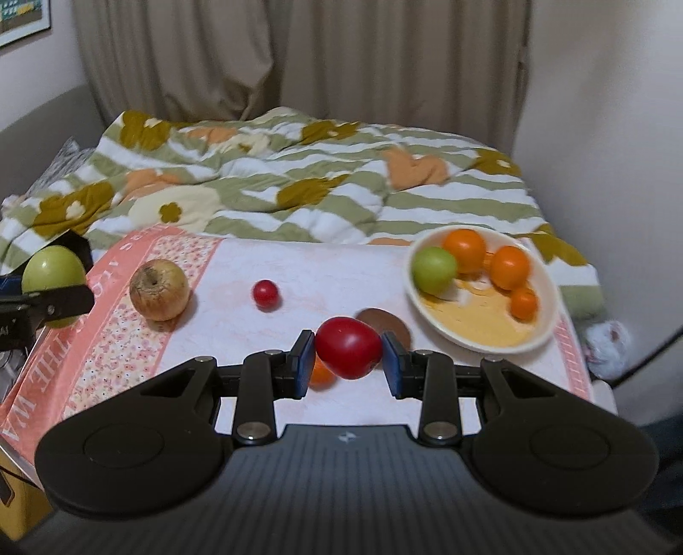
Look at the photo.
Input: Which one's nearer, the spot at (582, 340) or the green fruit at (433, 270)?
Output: The green fruit at (433, 270)
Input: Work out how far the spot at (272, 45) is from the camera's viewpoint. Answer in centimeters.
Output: About 111.1 centimeters
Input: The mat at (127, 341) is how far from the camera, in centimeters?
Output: About 30.2 centimeters
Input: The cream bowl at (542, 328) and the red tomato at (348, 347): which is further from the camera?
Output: The cream bowl
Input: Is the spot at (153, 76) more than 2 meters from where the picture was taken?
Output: No
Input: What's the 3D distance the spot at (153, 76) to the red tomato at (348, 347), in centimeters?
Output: About 164.0 centimeters
